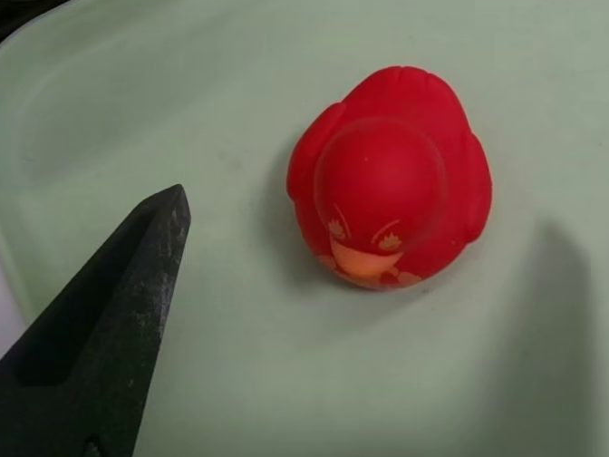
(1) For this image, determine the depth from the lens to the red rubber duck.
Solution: Approximately 108 mm
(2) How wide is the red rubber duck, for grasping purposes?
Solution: Approximately 44 mm
